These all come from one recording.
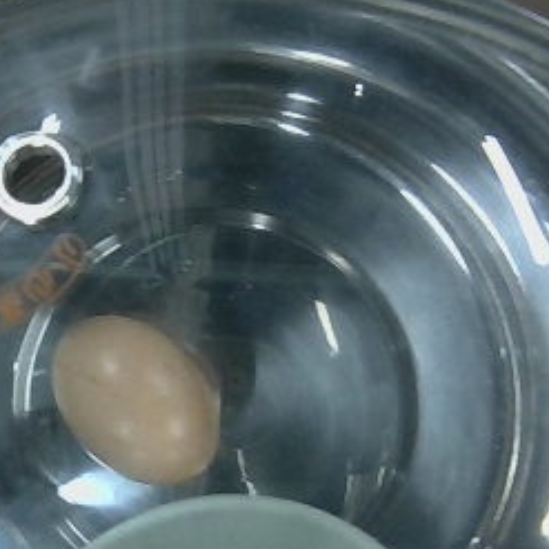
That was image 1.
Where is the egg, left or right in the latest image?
Left
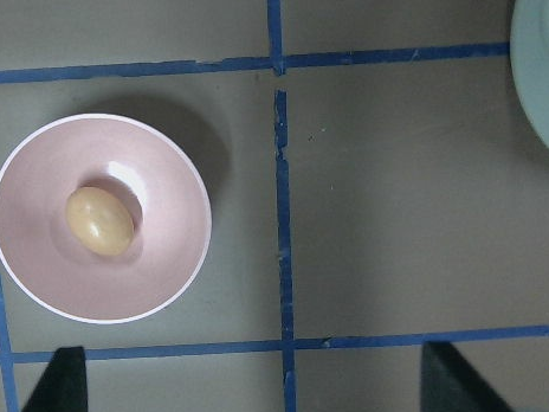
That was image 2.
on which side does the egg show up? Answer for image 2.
Left
